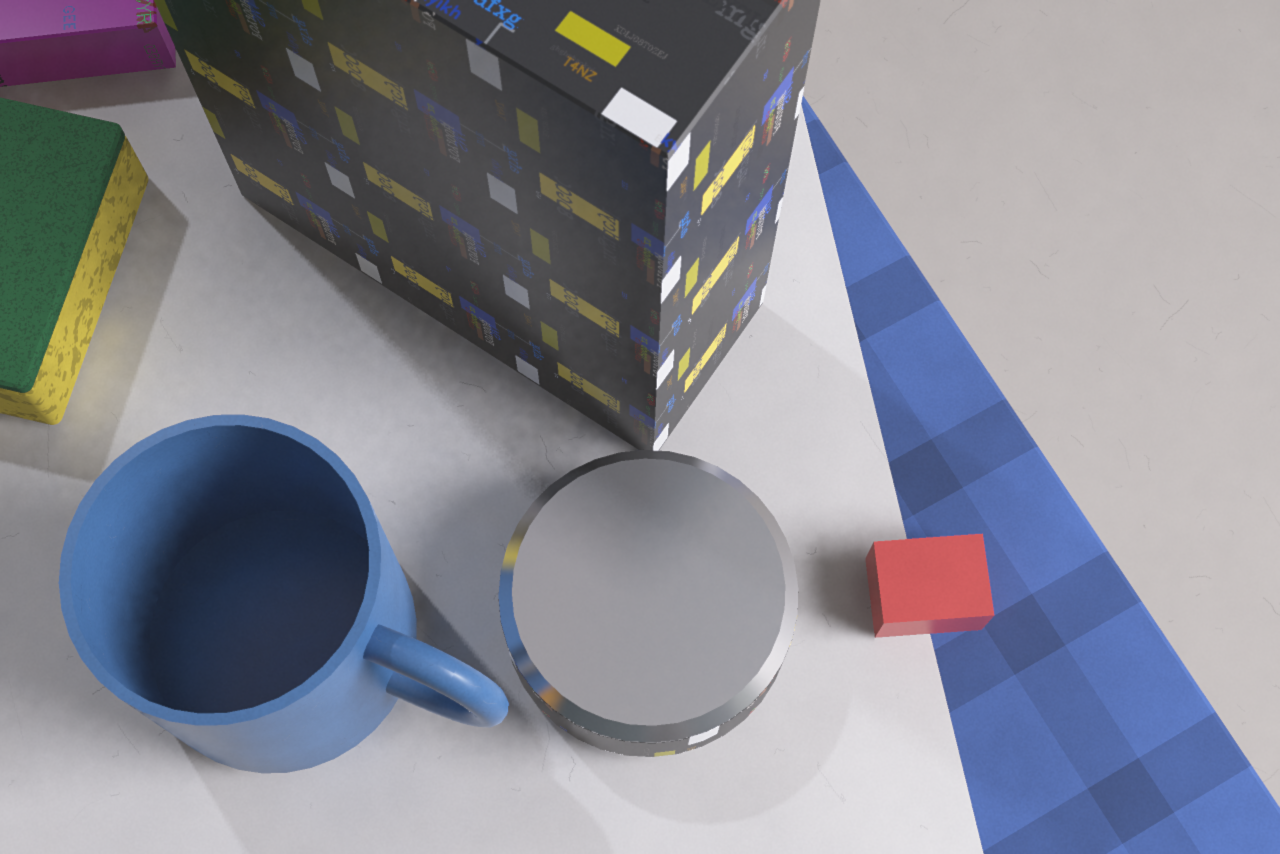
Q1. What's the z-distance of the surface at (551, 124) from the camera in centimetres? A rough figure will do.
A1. 38 cm

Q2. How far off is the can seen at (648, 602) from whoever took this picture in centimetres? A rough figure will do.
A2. 50 cm

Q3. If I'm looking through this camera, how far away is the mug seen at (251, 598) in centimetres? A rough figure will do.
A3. 53 cm

